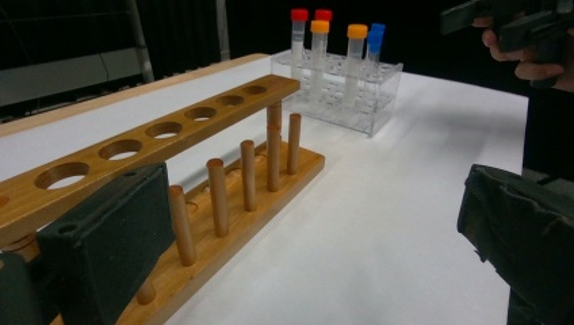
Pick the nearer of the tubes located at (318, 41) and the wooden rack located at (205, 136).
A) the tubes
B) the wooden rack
B
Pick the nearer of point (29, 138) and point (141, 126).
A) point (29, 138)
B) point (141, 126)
B
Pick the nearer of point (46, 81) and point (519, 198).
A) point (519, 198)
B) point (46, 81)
A
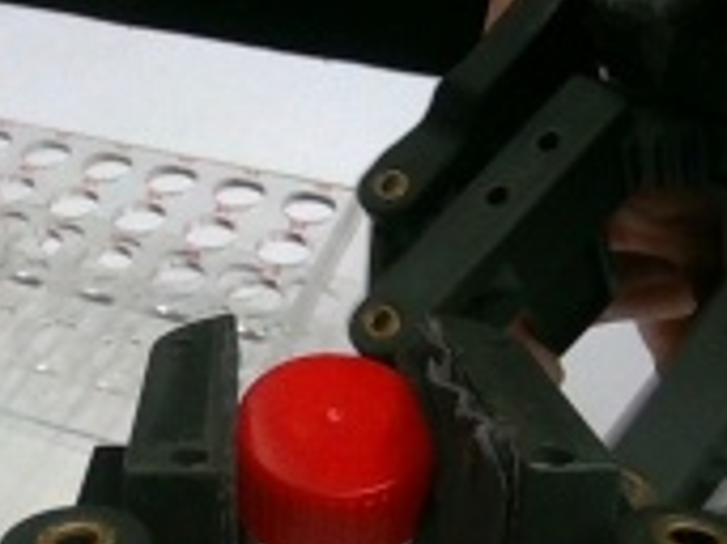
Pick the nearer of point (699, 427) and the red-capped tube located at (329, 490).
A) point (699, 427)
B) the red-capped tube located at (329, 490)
B
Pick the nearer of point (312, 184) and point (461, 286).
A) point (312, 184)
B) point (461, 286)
B
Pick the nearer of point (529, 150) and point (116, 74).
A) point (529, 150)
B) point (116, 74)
A
